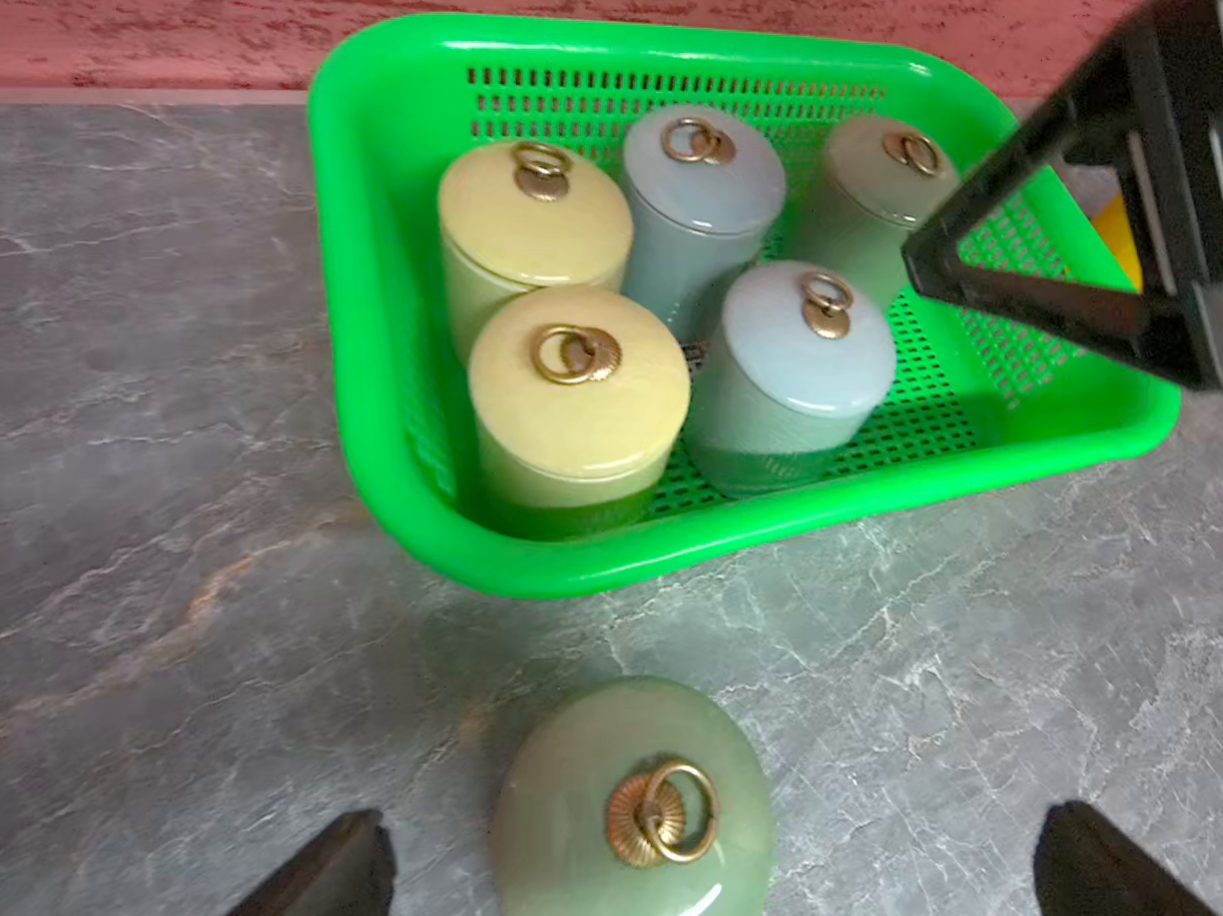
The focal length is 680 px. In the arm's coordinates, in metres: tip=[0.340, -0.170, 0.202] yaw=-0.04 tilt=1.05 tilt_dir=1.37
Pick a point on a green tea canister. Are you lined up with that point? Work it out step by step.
Green tea canister: pixel (631, 845)
Spot straight below the gripper: (613, 870)
Error right in the image ≈ 0.004 m
Error up in the image ≈ 0.006 m
Image right, in the arm's axes = (cos(yaw), sin(yaw)) = (cos(-0.04), sin(-0.04)) = (0.999, -0.040)
Image up, in the arm's axes = (-sin(yaw), cos(yaw)) = (0.040, 0.999)
Move = error right × image right + error up × image up = 0.004 × (0.999, -0.040) + 0.006 × (0.040, 0.999) = (0.004, 0.006) m
New position = tip + move = (0.340, -0.170) + (0.004, 0.006) = (0.344, -0.164) m
Length of the move = √(0.004² + 0.006²) = 0.007 m
Lined up (within 0.02 m)? 0.007 < 0.02, so yes
